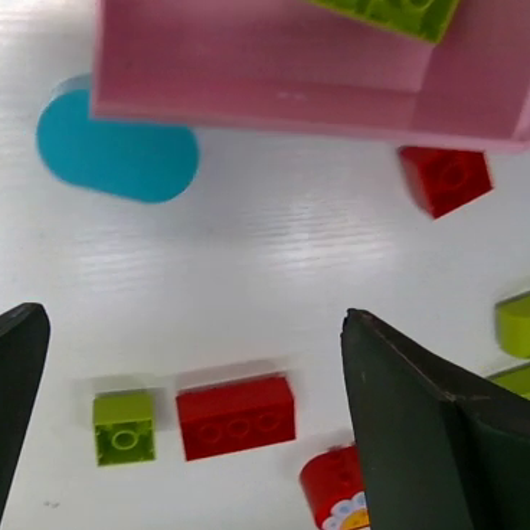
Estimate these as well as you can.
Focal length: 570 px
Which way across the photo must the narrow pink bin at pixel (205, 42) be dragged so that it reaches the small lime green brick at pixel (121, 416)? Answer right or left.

Left

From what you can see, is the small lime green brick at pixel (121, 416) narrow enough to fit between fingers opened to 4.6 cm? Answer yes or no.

Yes

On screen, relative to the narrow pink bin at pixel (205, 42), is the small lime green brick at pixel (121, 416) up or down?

Down

